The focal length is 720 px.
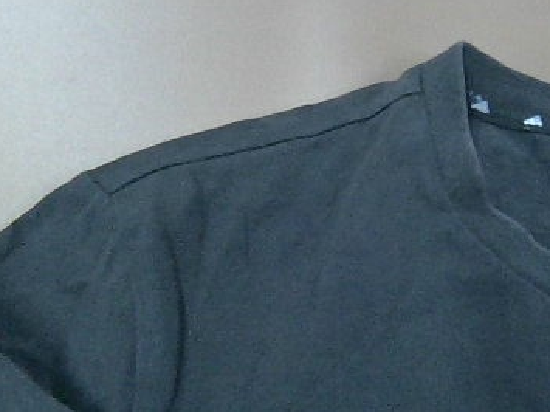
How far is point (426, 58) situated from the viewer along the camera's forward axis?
28.7cm

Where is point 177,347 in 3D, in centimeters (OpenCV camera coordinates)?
(-3.0, 4.4, 22.3)

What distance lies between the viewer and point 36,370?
223mm

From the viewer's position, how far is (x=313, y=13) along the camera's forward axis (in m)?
0.296

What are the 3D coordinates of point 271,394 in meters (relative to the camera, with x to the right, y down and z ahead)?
(-0.001, 0.058, 0.218)

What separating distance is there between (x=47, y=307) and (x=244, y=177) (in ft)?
0.252

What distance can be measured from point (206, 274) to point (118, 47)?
0.105 meters

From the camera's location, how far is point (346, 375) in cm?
22.1

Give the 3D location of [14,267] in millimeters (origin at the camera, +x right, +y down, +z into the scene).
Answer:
(-83, 20, 238)

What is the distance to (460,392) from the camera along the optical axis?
21.9cm

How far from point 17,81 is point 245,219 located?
104 mm

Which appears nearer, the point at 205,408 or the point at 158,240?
the point at 205,408

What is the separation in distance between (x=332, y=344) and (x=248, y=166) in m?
0.070

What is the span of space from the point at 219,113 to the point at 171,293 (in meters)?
0.076

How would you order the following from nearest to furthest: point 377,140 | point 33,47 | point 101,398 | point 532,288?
point 101,398 → point 532,288 → point 377,140 → point 33,47

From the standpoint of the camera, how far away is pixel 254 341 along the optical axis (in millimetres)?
226

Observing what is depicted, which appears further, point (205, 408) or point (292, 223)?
point (292, 223)

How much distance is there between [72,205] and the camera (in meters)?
0.247

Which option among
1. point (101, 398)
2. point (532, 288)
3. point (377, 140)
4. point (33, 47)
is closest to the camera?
point (101, 398)

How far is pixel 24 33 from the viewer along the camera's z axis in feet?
0.956

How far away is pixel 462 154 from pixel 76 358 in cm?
14.6

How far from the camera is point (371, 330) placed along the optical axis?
0.229 metres

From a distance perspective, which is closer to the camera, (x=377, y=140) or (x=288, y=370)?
(x=288, y=370)
